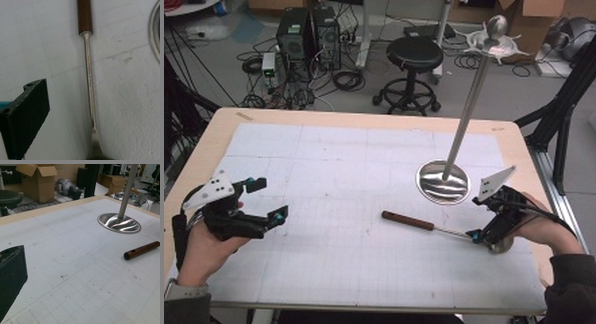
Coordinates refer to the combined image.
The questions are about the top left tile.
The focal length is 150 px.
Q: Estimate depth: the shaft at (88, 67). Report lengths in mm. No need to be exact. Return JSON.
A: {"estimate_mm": 165}
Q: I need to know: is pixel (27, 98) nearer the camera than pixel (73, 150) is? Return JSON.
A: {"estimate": true}
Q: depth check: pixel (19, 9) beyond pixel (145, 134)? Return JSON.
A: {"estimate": true}
